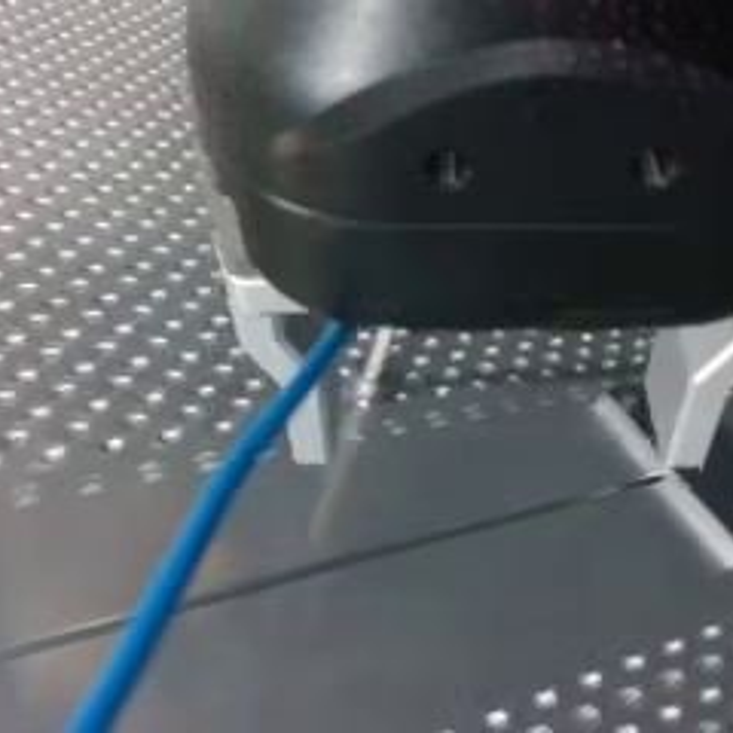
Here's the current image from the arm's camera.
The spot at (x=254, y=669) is 0.000 metres above the tabletop.
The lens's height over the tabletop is 0.248 metres.
